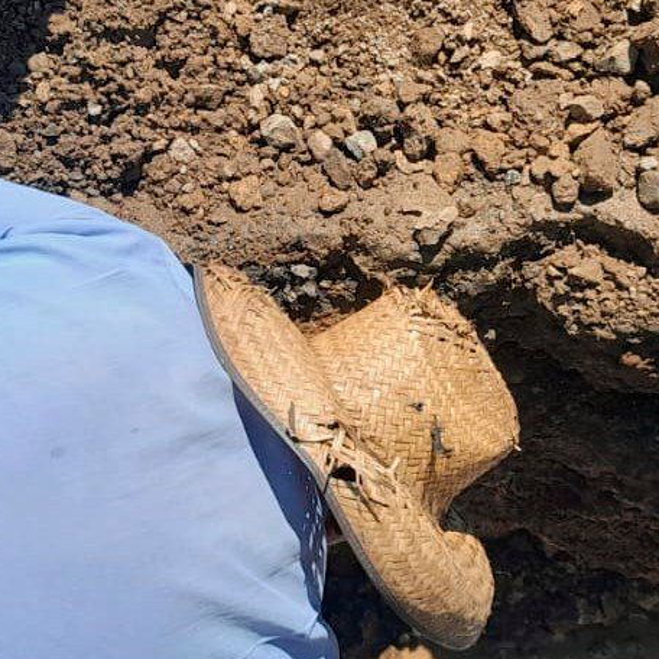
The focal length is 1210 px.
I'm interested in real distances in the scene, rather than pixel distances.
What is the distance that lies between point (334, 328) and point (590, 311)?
543mm

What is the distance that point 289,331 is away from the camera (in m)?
1.62

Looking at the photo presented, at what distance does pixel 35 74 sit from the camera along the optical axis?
6.85ft

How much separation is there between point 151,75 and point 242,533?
3.24 ft

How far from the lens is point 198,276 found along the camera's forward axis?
1.54 meters

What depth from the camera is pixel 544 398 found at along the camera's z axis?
93.5 inches

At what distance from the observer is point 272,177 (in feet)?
7.05

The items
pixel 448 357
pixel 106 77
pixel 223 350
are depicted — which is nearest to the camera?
pixel 223 350

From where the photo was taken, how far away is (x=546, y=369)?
92.1 inches

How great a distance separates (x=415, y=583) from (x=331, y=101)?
3.01 ft

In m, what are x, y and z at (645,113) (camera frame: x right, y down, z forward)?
(0.52, -0.36, 2.10)

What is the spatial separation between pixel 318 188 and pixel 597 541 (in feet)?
3.55

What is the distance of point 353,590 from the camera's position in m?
2.76

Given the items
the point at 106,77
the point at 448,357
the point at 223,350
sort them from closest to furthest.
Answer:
the point at 223,350, the point at 448,357, the point at 106,77

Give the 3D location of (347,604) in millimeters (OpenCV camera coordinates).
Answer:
(34, 618, 2773)

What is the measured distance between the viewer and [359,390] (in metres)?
1.61

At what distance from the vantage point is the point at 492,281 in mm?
2139

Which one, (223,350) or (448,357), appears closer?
(223,350)

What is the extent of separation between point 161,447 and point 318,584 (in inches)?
12.6

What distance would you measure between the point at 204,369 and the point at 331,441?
0.59 ft

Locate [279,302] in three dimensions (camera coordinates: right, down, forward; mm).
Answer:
(-92, -49, 2174)
